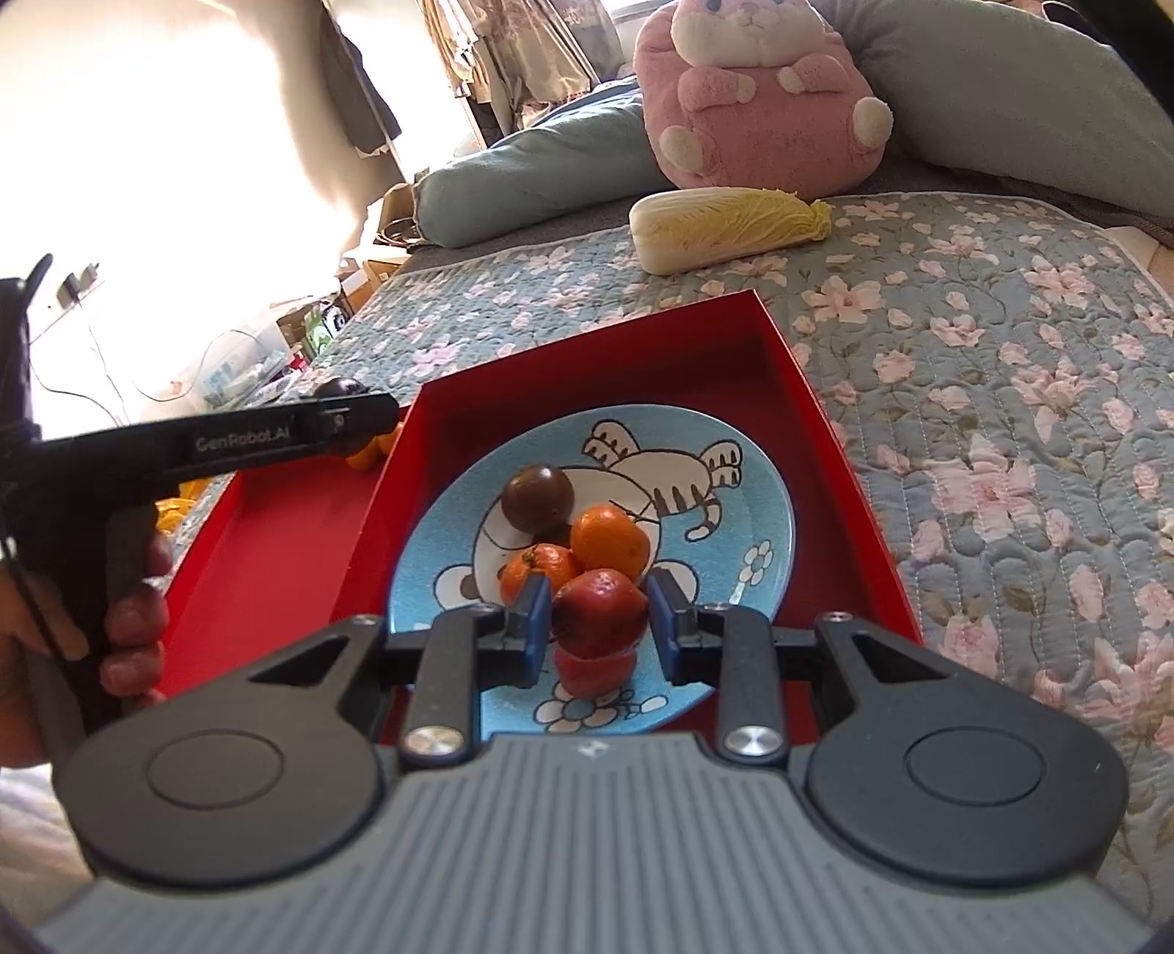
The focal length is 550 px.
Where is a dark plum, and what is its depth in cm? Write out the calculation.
Position in the image: (538, 497)
Edge pixels: (505, 515), (571, 484)
Size in pixels = √((571 − 505)² + (515 − 484)²) = 73 px
Real size ≈ 4.0 cm
Distance = focal length × real size ÷ size in pixels = 550 × 4.0 ÷ 73 = 30.1 cm
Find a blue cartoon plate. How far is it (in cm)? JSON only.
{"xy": [771, 507], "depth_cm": 23.9}
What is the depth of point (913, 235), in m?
0.437
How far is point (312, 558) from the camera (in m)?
0.356
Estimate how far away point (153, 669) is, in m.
0.137
